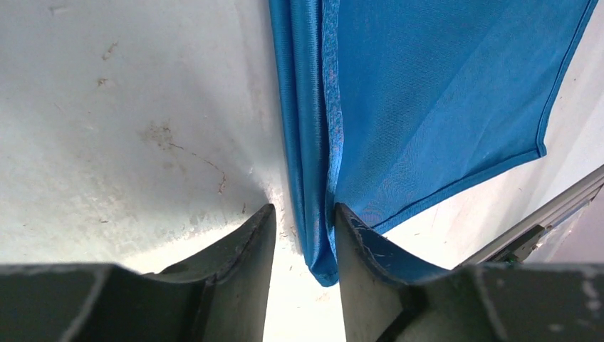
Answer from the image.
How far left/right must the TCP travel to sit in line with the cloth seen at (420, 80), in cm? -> right: 6 centimetres
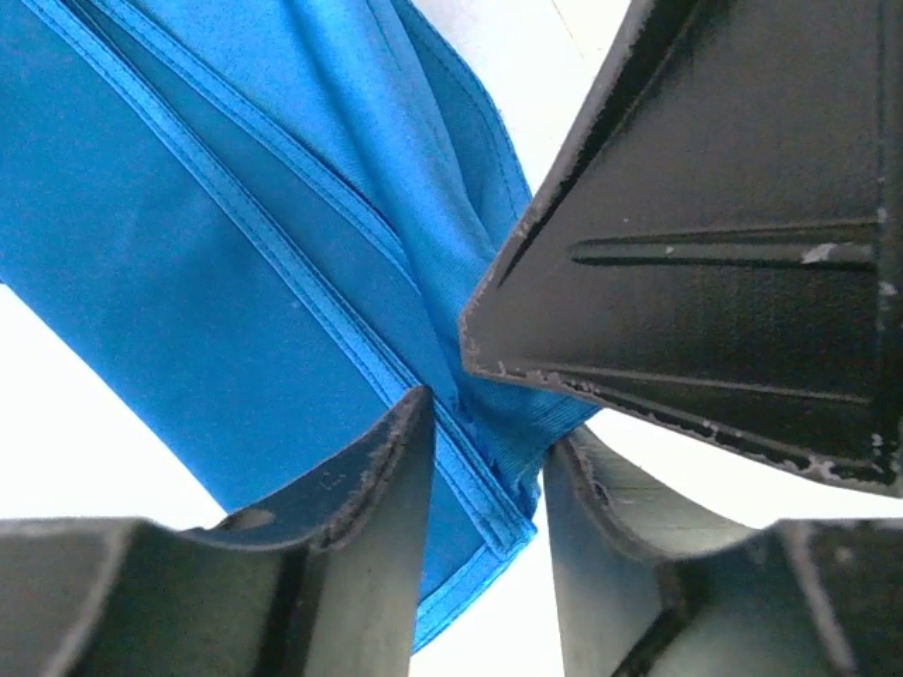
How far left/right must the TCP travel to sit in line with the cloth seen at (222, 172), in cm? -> left: 8 centimetres
